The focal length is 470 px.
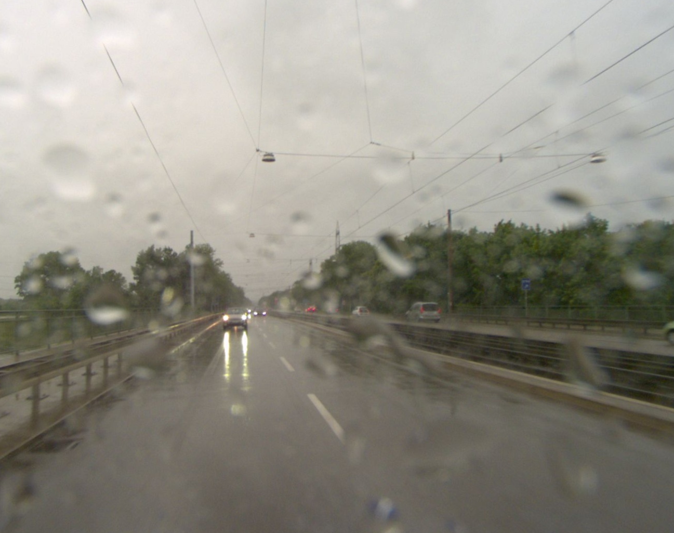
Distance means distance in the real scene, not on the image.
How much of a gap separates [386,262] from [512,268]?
34570 millimetres

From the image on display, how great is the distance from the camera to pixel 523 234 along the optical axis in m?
49.7

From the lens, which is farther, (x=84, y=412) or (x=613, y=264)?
(x=613, y=264)

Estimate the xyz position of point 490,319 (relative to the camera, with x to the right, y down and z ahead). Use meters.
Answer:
(14.35, 5.35, 50.23)

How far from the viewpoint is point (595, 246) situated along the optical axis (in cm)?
4142

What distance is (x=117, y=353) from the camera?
10448 millimetres

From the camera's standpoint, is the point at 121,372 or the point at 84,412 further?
the point at 121,372

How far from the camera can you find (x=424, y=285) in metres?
63.7

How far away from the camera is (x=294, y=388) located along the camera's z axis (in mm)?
8885

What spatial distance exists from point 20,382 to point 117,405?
2032 mm

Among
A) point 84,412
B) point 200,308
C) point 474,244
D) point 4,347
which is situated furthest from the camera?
point 200,308

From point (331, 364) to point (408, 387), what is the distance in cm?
371

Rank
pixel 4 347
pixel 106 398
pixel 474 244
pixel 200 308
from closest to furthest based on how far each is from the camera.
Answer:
1. pixel 106 398
2. pixel 4 347
3. pixel 474 244
4. pixel 200 308

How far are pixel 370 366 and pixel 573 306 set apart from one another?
111 feet

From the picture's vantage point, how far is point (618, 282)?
48.6m

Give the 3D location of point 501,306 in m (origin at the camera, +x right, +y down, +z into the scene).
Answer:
(15.53, 4.13, 51.03)

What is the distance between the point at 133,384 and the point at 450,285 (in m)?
49.8

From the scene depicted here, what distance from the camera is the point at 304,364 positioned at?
12.5m

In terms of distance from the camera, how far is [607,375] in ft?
34.3

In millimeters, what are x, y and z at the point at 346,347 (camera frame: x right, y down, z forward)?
(200, 2931, 17151)

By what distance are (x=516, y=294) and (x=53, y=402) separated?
48855 millimetres

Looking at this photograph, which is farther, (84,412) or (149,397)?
(149,397)

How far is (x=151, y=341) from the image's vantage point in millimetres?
14334
